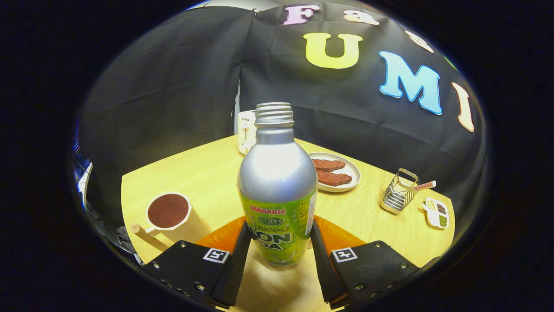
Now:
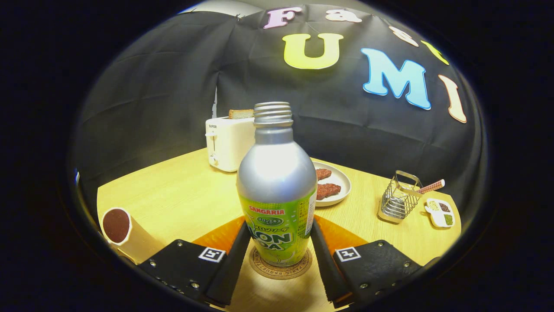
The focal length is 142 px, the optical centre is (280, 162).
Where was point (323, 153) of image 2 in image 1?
[340, 146]
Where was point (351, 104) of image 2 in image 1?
[367, 103]
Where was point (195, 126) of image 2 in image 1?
[220, 116]
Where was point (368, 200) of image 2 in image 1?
[374, 191]
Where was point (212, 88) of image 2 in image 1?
[235, 80]
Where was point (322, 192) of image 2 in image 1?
[336, 180]
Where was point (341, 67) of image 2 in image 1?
[360, 68]
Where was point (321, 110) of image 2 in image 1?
[340, 107]
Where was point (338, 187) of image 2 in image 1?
[350, 177]
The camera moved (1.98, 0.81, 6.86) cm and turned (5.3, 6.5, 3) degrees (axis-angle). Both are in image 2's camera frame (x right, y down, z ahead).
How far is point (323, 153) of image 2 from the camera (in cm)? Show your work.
Same point in image 1: (340, 146)
Lens distortion: small
Without the rotation = (340, 146) rotated by (-5.3, -6.5, -3) degrees = (321, 157)
Disparity in y = 157 - 153 = 4 px, too small to triangulate
Estimated depth: about 61.2 cm
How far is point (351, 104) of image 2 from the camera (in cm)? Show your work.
Same point in image 1: (367, 103)
Lens distortion: too large to triangulate
Estimated depth: about 48.1 cm
